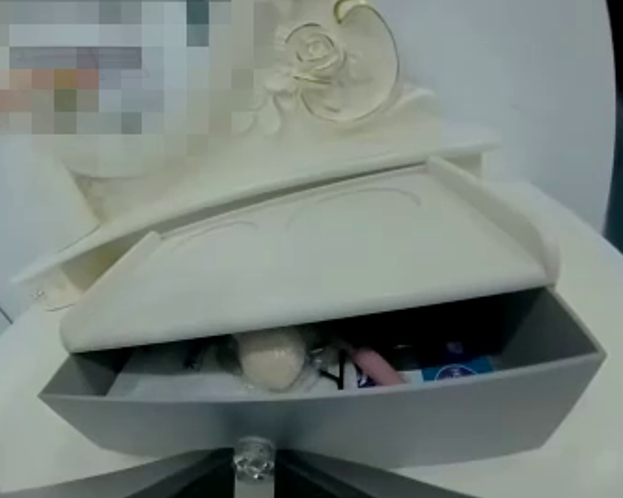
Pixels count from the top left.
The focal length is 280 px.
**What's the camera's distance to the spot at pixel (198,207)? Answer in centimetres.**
Roughly 27.1 centimetres

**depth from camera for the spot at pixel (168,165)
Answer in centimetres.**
Roughly 36.9 centimetres

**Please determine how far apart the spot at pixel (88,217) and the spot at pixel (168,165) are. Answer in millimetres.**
Roughly 161 millimetres

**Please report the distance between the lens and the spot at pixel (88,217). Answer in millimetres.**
Roughly 369 millimetres

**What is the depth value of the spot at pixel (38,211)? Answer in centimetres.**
Roughly 32.1 centimetres

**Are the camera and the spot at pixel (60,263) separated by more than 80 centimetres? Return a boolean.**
False

